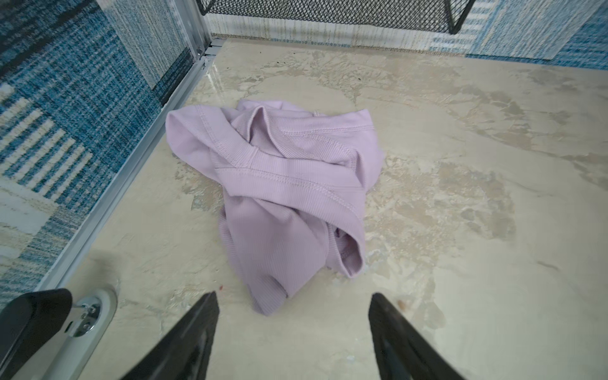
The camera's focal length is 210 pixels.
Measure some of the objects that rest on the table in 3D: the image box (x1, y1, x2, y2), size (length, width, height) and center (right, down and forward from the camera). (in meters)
- pink cloth garment: [166, 100, 383, 315]; [0.223, 0.192, 0.062]; [-0.016, -0.025, 0.223] m

